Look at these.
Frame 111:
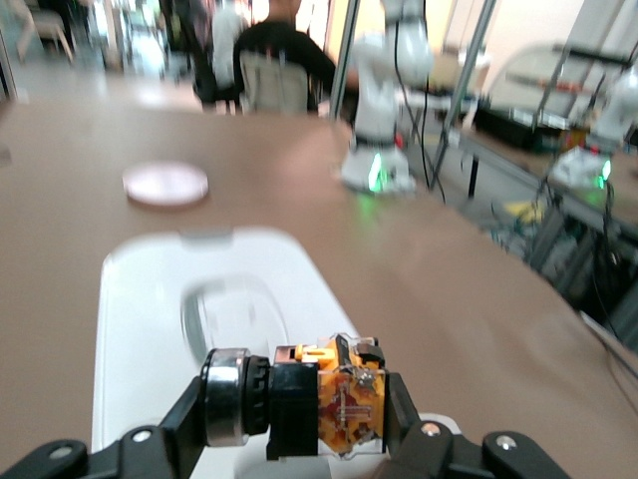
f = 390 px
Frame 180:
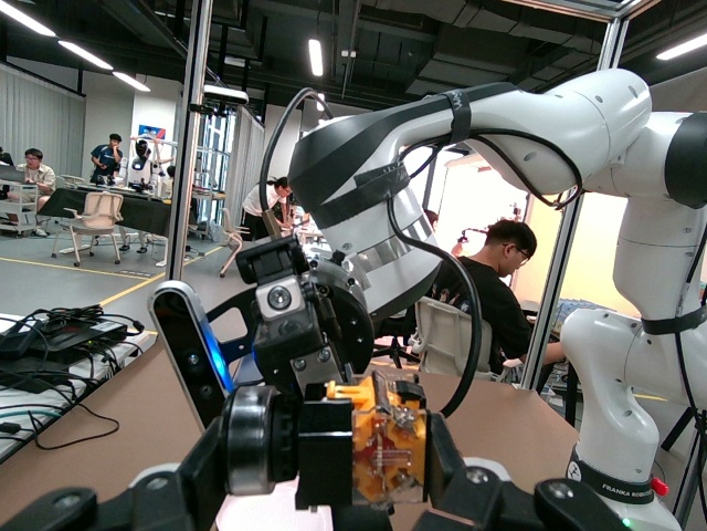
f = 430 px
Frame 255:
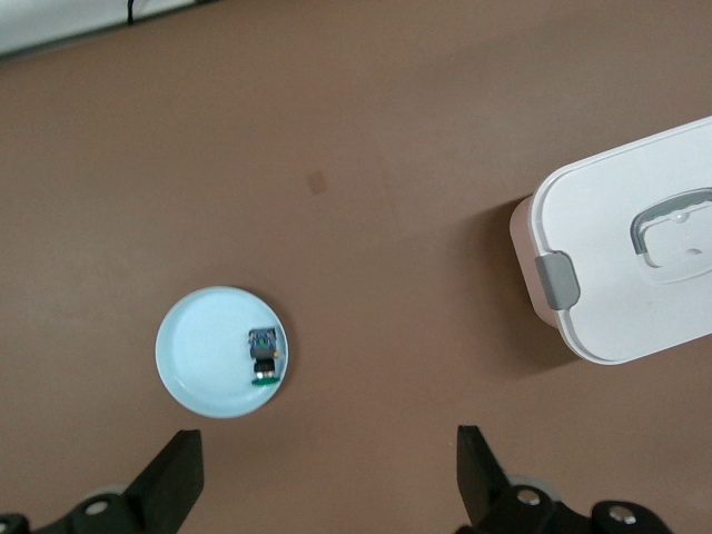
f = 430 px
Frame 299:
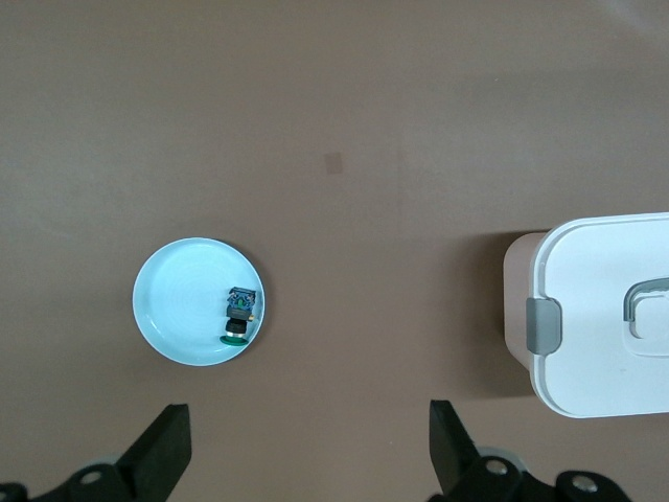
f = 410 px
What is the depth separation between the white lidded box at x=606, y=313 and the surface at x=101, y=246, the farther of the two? 4.5 in
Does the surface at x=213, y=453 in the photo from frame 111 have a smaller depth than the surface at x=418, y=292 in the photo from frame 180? Yes
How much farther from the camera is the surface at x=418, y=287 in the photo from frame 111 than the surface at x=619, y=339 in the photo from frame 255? 10.0 in
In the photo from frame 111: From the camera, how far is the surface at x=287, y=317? 16.1 in
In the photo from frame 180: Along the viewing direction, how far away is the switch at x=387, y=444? 5.2 in
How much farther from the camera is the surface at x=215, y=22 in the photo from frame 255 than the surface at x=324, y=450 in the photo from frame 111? 18.5 in
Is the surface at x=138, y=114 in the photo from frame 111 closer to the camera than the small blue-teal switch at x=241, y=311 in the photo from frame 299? No
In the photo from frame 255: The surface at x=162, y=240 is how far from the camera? 24.1 in
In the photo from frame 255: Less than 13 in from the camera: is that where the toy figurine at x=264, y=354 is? No
